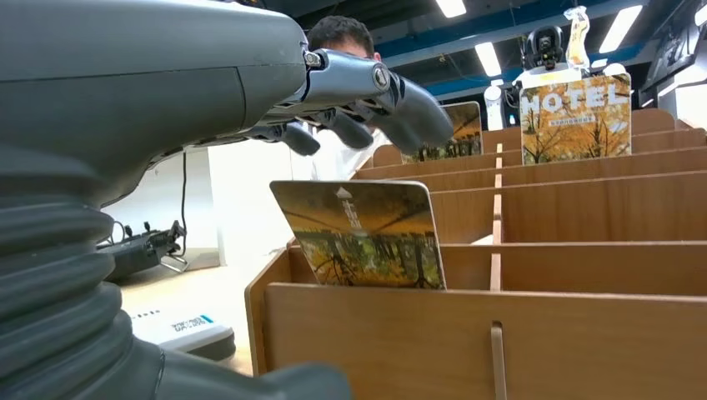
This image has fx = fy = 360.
> What's the 3D distance the point at (444, 164) to the point at (508, 232)? I need it in cm.
6.5
> Work out how far the point at (555, 210) is from the camera's viewpoint. I need it in cm.
15.9
> Does the camera see the point at (459, 166) from a shorter distance than the point at (627, 232)?
No.
> Of the two, the point at (444, 164) and the point at (604, 222), which one is farther back?
point at (444, 164)
> From the camera's point of view, which is nearer: the point at (508, 232) or the point at (421, 161)?
point at (508, 232)
> How far is the point at (555, 210) located from the point at (459, 166)? I need it in cm.
6.6
